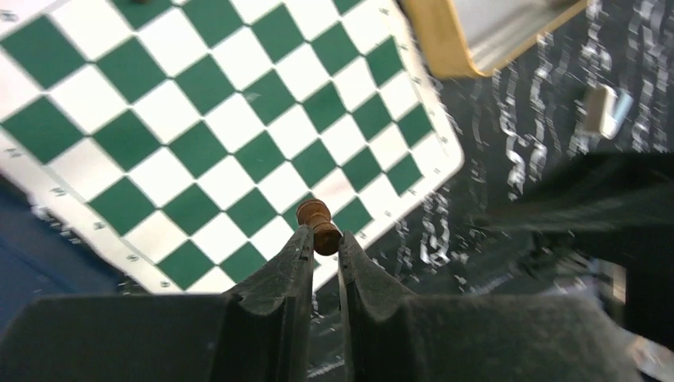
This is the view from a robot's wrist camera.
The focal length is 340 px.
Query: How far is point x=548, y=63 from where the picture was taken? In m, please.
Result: About 0.411 m.
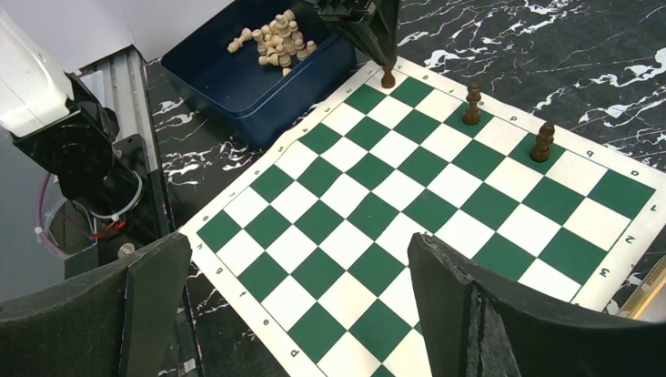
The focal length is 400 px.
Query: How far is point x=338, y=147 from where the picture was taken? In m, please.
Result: About 0.428 m.
